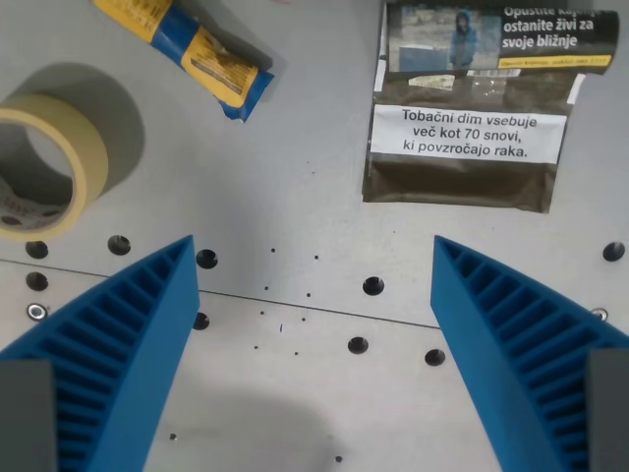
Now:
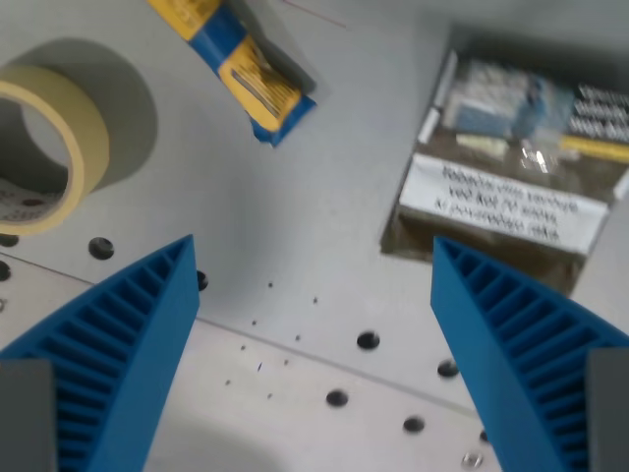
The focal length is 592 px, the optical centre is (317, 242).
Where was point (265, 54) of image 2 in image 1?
[221, 41]
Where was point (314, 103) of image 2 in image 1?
[272, 76]
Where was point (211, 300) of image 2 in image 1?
[223, 276]
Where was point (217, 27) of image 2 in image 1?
[171, 24]
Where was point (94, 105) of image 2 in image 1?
[87, 119]
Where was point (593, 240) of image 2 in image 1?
[558, 149]
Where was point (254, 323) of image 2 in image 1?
[266, 288]
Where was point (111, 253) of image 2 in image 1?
[128, 248]
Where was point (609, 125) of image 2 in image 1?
[539, 38]
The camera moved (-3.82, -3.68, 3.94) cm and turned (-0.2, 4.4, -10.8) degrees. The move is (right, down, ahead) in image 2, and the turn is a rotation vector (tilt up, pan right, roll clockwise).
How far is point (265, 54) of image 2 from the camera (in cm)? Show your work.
Same point in image 1: (221, 41)
Lens distortion: small
With the camera's turn undone = (221, 41) rotated by (0.2, -4.4, 10.8) degrees = (214, 17)
Disparity in x = 214 - 265 = -51 px
Pixels from centre = 214 - 317 = -103 px
Depth = (focal length * move right - pixels from centre * move ahead) / disparity = (592 * (-3.82) - (-103) * 3.94) / (-51) = (-2261.44 - (-405.82)) / (-51) = -1855.62 / (-51) = 36.4 cm
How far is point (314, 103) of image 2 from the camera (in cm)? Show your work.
Same point in image 1: (272, 76)
Lens distortion: small
With the camera's turn undone = (272, 76) rotated by (0.2, -4.4, 10.8) degrees = (259, 63)
Disparity in x = 259 - 314 = -55 px
Pixels from centre = 259 - 317 = -58 px
Depth = (focal length * move right - pixels from centre * move ahead) / disparity = (592 * (-3.82) - (-58) * 3.94) / (-55) = (-2261.44 - (-228.52)) / (-55) = -2032.92 / (-55) = 37.0 cm
